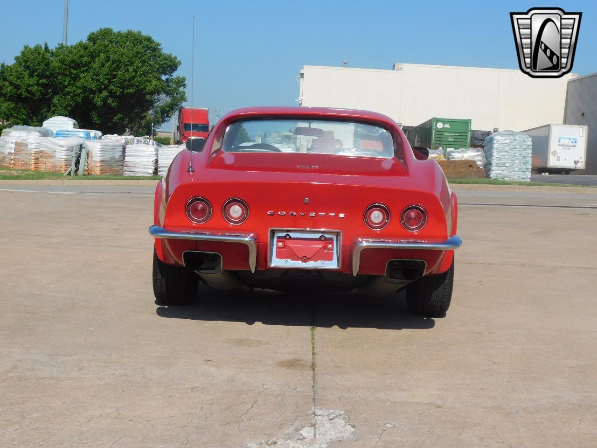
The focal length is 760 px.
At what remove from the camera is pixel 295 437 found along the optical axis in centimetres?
278

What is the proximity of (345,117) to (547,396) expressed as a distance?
2.32m

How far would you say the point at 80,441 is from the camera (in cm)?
271

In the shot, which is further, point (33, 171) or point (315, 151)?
point (33, 171)

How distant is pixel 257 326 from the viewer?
448 centimetres

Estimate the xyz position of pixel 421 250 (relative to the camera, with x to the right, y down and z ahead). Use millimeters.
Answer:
(660, 142, 4059)

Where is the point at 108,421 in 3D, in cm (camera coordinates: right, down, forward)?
(-73, 76, 291)

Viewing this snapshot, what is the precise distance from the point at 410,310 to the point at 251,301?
1085 millimetres

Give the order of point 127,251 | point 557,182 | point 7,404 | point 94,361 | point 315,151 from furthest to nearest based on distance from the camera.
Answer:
1. point 557,182
2. point 127,251
3. point 315,151
4. point 94,361
5. point 7,404

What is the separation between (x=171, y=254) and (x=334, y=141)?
1.31 metres

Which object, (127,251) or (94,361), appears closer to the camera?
(94,361)

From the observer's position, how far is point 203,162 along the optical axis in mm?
4402

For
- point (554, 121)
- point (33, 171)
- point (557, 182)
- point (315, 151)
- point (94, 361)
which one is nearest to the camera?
point (94, 361)

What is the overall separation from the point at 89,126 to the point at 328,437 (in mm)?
48395

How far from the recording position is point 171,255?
4355mm

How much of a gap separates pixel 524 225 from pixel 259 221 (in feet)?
22.4

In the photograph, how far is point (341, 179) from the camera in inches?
160

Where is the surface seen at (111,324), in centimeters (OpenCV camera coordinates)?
(-110, 59, 445)

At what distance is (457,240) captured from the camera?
162 inches

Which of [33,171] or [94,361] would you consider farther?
[33,171]

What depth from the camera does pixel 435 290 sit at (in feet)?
15.2

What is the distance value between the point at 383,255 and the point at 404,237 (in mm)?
150

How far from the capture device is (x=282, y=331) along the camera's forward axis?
14.4ft
